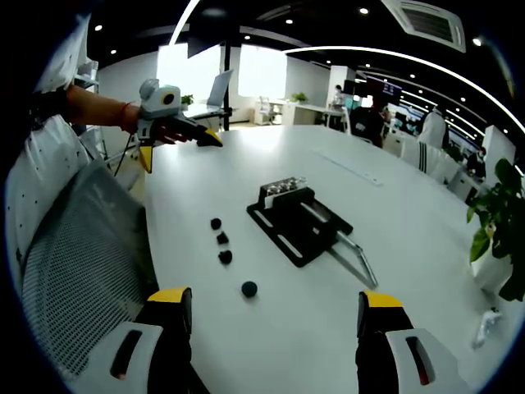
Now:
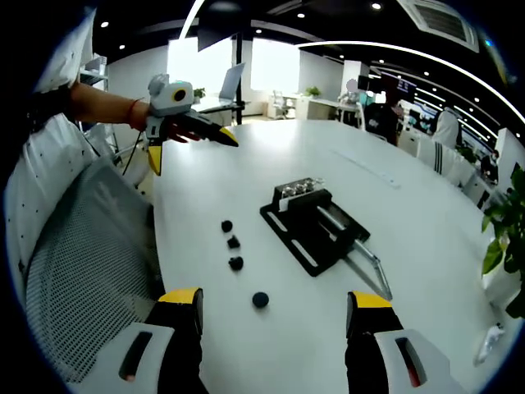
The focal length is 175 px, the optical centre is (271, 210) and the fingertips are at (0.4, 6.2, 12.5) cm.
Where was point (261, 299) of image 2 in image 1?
[250, 288]
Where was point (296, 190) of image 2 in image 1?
[280, 188]
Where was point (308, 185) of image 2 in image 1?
[292, 184]
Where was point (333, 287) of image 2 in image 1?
[319, 276]
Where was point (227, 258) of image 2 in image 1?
[217, 253]
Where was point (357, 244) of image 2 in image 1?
[340, 235]
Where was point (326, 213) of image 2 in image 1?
[309, 208]
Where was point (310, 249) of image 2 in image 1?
[295, 242]
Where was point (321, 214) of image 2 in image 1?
[304, 210]
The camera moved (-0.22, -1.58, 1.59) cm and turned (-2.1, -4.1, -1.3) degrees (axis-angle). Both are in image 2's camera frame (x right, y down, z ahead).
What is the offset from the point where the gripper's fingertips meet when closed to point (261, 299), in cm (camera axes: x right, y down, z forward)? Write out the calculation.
Same point in image 1: (250, 288)
Lens distortion: too large to triangulate
Depth ≈ 17.3 cm
Right of the camera ≈ -1.0 cm
Down from the camera ≈ 9.7 cm
From the fingertips = (right, down, depth) - fingertips = (-1.0, 9.7, 17.3) - (0.4, 6.2, 12.5) = (-1.4, 3.5, 4.8) cm
Between the fingers? no
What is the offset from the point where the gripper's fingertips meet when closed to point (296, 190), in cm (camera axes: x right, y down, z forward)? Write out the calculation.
Same point in image 1: (280, 188)
Lens distortion: small
With the camera's turn undone = (280, 188) rotated by (2.1, 4.1, 1.3) degrees = (293, 182)
Disparity in y = 182 - 190 = -8 px, too small to triangulate
Depth ≈ 27.4 cm
Right of the camera ≈ 4.0 cm
Down from the camera ≈ -3.3 cm
From the fingertips = (right, down, depth) - fingertips = (4.0, -3.3, 27.4) - (0.4, 6.2, 12.5) = (3.6, -9.5, 14.9) cm
Between the fingers? no
